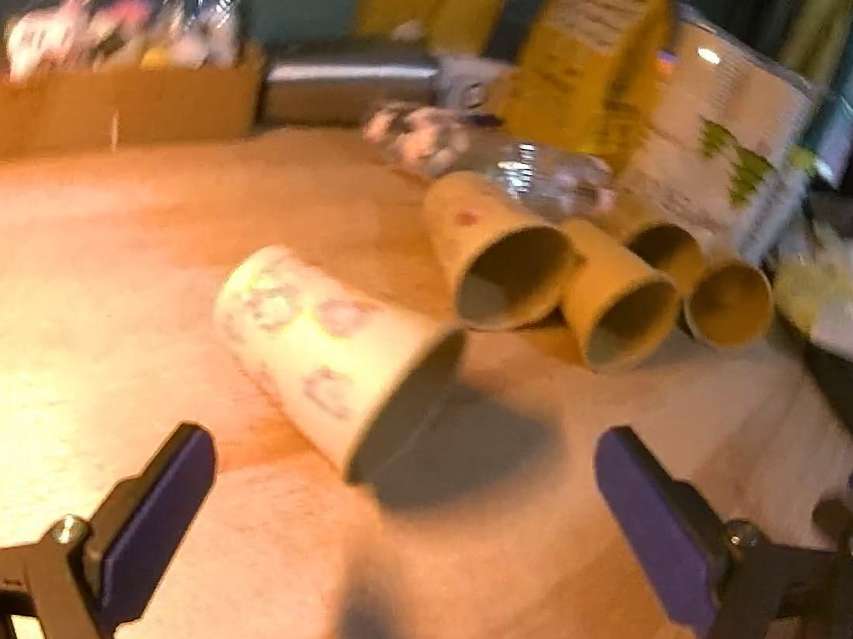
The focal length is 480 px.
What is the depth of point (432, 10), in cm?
42.2
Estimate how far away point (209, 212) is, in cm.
28.1
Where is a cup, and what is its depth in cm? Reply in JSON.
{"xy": [358, 370], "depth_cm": 14.6}
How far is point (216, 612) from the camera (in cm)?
12.9
